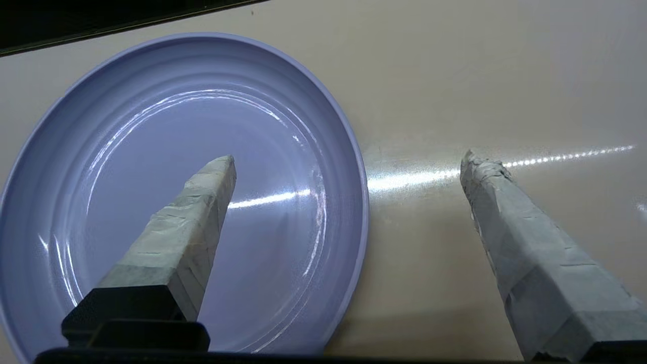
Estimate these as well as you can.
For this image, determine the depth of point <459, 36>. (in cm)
18.6 cm
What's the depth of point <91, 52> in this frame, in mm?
217 mm
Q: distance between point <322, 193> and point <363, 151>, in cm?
3.2 cm
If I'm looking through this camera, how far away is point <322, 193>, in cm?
17.6 cm
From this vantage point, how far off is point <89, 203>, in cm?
19.1 cm
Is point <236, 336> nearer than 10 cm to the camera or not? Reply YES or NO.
NO
